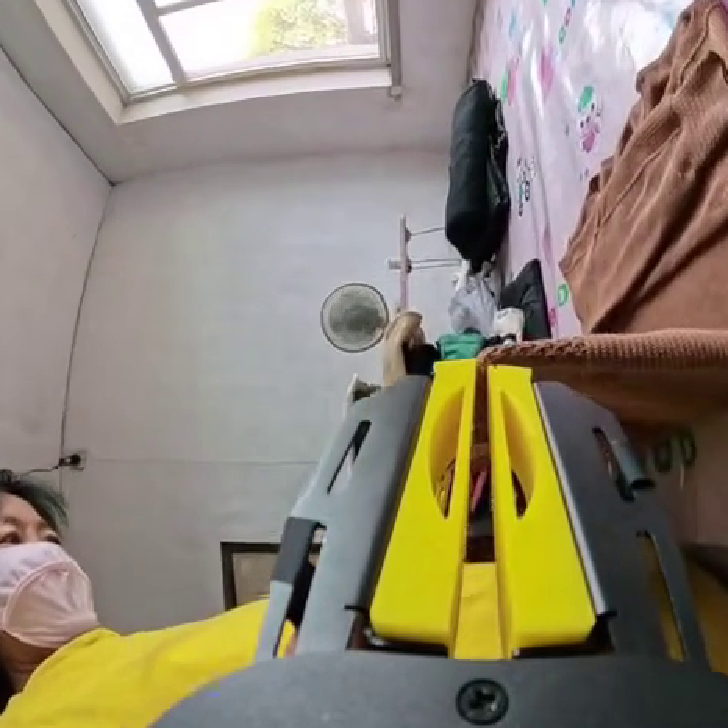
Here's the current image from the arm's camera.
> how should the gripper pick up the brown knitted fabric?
Pinch a fold of it gently and lift slowly so the knit doesn't snag or stretch.
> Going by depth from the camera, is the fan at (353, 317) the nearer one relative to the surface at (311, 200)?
Yes.
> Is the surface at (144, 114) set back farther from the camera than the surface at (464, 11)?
Yes.
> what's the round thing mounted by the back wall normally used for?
It's a fan, used to move air around and cool the room.
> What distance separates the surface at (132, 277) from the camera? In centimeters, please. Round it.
268 cm.
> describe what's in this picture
A yellow and dark grey gripper points up into a white-walled room with a window, a fan, a hanging black bag and brown knitted fabric, with a masked person in yellow at the lower left.
